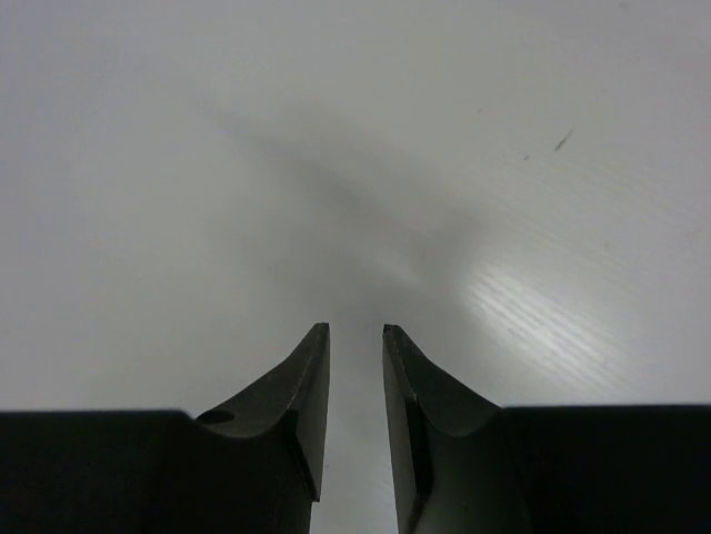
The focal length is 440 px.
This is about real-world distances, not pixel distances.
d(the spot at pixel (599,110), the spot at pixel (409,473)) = 21.6 centimetres
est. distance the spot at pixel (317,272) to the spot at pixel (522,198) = 11.9 centimetres
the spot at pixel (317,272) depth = 25.0 centimetres
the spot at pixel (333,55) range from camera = 24.5 centimetres
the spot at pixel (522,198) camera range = 23.0 centimetres
